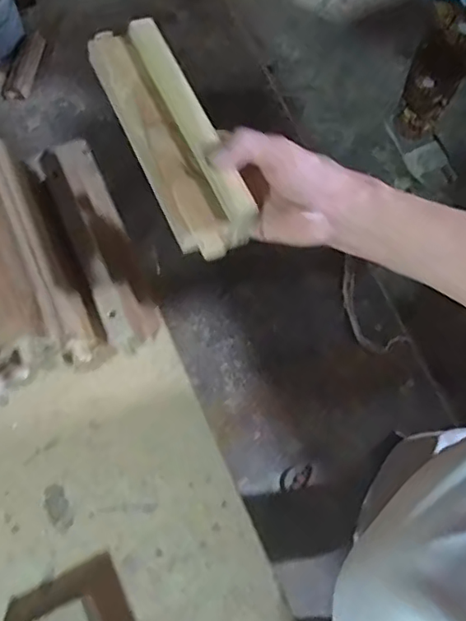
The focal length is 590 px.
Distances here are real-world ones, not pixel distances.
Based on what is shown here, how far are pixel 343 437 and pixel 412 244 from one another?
1017 millimetres

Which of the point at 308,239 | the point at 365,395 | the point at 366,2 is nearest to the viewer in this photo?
the point at 308,239

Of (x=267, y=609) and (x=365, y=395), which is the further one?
(x=365, y=395)

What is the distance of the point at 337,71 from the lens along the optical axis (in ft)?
5.61

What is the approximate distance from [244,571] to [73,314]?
275 mm

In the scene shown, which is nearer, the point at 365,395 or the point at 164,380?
the point at 164,380

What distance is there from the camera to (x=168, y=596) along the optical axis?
0.52 meters

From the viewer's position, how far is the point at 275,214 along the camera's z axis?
48.9 cm

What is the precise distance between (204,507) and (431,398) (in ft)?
3.27

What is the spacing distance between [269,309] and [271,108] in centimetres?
68.7

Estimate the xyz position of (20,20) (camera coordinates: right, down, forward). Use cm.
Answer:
(-60.4, -82.2, 165.6)

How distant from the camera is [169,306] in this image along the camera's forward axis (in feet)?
4.72

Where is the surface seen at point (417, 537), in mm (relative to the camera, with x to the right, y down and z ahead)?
(107, 132, 341)

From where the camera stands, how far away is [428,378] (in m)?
1.41

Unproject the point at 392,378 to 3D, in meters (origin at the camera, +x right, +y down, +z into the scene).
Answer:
(0.387, 0.166, 1.428)

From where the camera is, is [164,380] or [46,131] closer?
[164,380]

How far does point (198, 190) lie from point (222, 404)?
1.00 metres

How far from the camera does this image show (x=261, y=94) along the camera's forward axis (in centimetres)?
177.7

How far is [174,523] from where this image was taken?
0.54 m

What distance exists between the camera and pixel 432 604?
29.3 cm

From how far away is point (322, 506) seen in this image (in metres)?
1.31

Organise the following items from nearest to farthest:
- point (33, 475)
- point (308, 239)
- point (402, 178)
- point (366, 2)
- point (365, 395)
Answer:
point (308, 239), point (33, 475), point (365, 395), point (402, 178), point (366, 2)

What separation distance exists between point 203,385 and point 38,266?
36.44 inches
